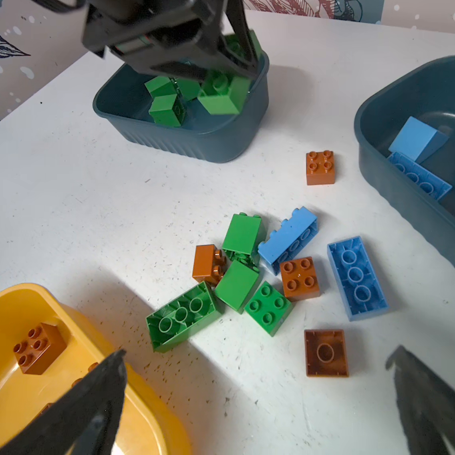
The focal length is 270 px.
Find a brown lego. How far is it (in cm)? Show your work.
Position in the image: (324, 342)
Opposite edges: (305, 354), (345, 352)
Apparent size = sqrt((345 - 305)^2 + (354 - 352)^2) = 40 px
Actual size ≈ 3.2 cm
Distance = focal length * actual size / apparent size = 270 * 3.2 / 40 = 21.6 cm
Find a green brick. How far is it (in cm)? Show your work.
Position in the image: (268, 307)
Opposite edges: (253, 296), (283, 321)
Apparent size = sqrt((283 - 253)^2 + (321 - 296)^2) = 39 px
Actual size ≈ 3.4 cm
Distance = focal length * actual size / apparent size = 270 * 3.4 / 39 = 23.5 cm
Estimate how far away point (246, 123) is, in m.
0.336
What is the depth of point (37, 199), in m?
0.408
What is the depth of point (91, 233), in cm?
35.3
